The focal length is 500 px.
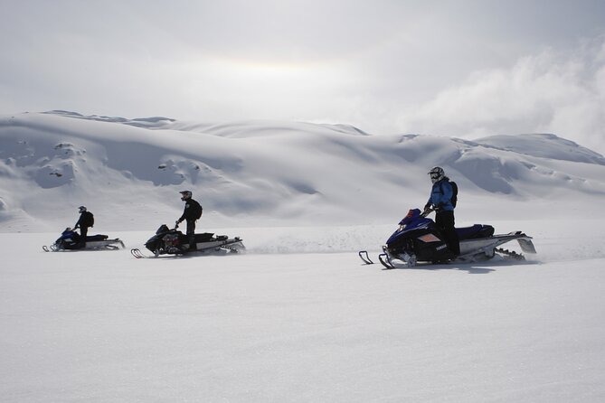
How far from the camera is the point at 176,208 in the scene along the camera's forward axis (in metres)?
78.8

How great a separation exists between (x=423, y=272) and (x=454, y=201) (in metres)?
2.33

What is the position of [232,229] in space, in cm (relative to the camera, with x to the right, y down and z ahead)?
(-752, 308, 5444)

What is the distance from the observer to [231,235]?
145ft

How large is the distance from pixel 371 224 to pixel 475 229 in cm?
6204

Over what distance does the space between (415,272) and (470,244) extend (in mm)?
2212

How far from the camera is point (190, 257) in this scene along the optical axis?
1544 cm

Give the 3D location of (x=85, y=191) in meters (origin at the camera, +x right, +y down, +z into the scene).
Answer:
(-34.41, -1.65, 79.94)

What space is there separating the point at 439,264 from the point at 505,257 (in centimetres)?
160

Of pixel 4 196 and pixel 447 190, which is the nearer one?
pixel 447 190

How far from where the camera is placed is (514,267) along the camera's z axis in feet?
31.3

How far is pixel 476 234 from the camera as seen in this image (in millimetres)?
10953

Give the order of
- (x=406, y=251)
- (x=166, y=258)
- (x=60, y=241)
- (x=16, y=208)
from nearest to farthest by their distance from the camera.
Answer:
(x=406, y=251), (x=166, y=258), (x=60, y=241), (x=16, y=208)

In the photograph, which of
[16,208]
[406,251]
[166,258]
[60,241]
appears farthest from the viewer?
[16,208]

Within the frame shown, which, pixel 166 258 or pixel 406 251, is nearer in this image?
pixel 406 251

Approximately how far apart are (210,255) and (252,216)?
63.4 m

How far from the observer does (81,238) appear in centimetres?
1923

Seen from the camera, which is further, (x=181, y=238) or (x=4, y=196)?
(x=4, y=196)

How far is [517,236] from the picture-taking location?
10914 mm

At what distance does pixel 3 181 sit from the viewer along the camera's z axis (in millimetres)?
79438

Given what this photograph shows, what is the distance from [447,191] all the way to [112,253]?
11914 millimetres

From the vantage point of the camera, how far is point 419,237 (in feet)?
34.0

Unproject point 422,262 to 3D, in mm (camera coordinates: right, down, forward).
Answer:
(2771, 1406, 11617)
